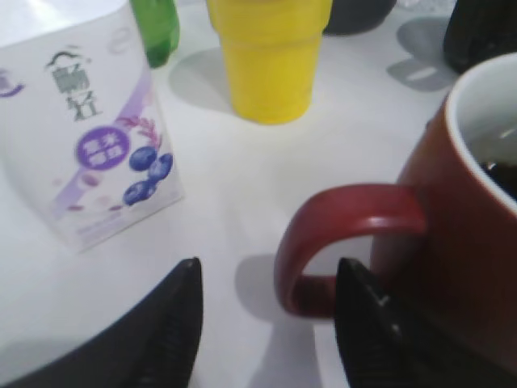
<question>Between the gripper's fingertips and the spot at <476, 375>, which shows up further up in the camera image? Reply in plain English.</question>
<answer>The gripper's fingertips are further up in the camera image.</answer>
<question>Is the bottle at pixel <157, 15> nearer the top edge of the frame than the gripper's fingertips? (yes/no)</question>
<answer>Yes.</answer>
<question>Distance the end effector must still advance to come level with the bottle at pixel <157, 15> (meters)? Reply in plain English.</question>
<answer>The gripper's remaining advance to be level with the bottle at pixel <157, 15> is 0.176 meters.</answer>
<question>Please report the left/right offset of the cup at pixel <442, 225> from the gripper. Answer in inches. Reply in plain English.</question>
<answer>The left/right gap between the gripper fingers and the cup at pixel <442, 225> measures 1.6 inches to the right.</answer>
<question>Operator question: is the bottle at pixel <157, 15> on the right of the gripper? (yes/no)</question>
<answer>No.</answer>
